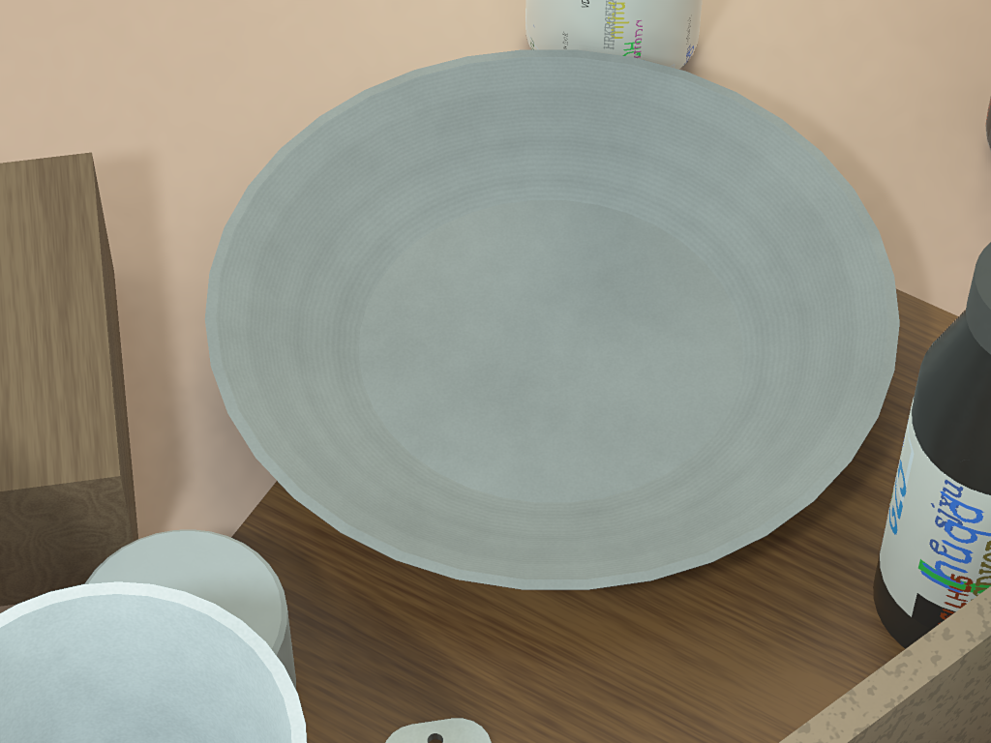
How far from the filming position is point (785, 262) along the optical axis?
0.710 metres

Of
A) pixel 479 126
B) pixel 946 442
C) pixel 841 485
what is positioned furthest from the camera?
pixel 479 126

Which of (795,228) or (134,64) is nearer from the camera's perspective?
(795,228)

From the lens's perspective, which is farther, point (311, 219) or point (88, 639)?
point (311, 219)

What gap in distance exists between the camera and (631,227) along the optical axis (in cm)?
72.8

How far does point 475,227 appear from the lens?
72.8 centimetres

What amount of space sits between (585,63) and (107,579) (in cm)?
22.2

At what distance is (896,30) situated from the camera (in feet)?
2.570

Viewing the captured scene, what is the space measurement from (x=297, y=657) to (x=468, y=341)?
0.353ft

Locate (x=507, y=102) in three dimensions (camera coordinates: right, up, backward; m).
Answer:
(0.004, 0.078, -0.739)

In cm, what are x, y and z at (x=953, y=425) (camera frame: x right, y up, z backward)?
(10.4, -1.2, -57.5)

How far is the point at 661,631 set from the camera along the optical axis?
65.1 centimetres

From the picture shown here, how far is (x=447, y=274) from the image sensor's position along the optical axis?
2.354ft

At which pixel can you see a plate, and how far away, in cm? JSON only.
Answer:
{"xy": [552, 319], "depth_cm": 70.8}

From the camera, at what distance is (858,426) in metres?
0.660

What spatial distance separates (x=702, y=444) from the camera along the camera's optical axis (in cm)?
68.2

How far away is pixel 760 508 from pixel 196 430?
0.156 m

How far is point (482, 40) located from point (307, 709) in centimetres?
24.0
